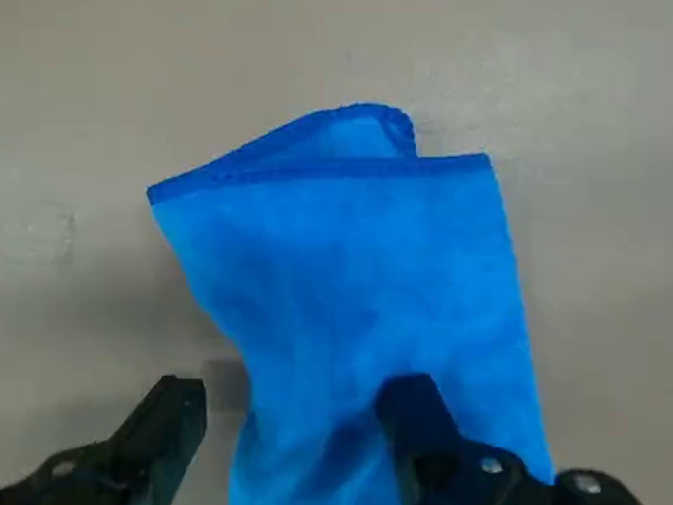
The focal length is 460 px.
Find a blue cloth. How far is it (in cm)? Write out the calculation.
Location: (353, 308)
Opposite edges: (237, 346), (518, 277)
Size in the image = √((518 − 237)² + (346 − 277)²) = 289 px
True size ≈ 8.6 cm
Distance = focal length × true size / size in the image = 460 × 8.6 / 289 = 13.7 cm
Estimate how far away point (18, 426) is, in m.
0.172
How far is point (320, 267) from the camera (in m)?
0.129
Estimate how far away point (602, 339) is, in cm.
17.3
